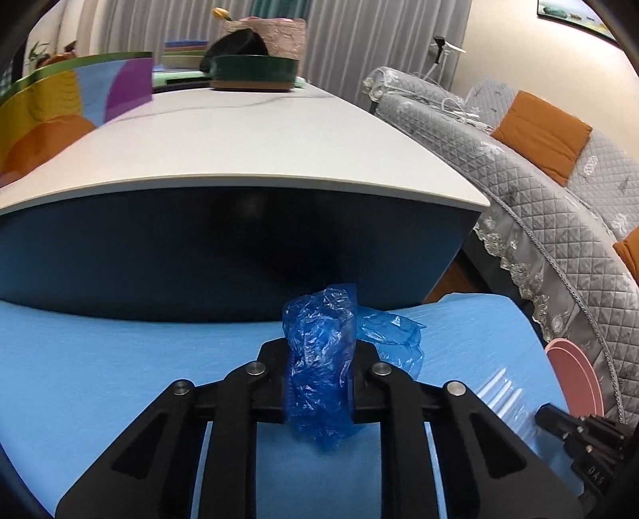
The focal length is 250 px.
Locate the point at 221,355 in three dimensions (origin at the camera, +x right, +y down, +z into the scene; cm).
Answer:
(-5.6, 5.4, 12.4)

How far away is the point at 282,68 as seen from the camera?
0.940 ft

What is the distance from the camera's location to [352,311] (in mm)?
103

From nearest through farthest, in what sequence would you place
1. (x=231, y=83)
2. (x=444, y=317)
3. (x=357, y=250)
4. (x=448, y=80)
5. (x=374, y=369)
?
(x=374, y=369), (x=357, y=250), (x=444, y=317), (x=231, y=83), (x=448, y=80)

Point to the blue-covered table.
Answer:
(100, 367)

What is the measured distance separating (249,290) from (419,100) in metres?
1.575

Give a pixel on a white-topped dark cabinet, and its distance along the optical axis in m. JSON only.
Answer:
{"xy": [239, 159], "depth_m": 0.091}

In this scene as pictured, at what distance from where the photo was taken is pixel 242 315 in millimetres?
137

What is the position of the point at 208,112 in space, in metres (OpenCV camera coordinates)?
(-0.088, -0.116, 0.154)

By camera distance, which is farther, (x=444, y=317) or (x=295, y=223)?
(x=444, y=317)

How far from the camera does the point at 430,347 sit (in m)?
0.154

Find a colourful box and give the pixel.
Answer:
[60,111]

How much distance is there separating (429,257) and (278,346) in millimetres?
98

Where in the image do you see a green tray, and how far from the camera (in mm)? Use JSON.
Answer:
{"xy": [253, 72], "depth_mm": 269}

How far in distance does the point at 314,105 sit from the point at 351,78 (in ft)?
5.810

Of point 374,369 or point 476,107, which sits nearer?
point 374,369

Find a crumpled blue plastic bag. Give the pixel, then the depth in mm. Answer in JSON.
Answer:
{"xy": [319, 371], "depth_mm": 87}

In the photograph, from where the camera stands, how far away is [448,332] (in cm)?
16.6

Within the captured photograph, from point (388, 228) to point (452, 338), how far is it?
0.374 feet

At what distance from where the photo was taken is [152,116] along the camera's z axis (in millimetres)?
145

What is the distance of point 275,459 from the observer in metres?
0.090

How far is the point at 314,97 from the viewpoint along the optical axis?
0.999ft
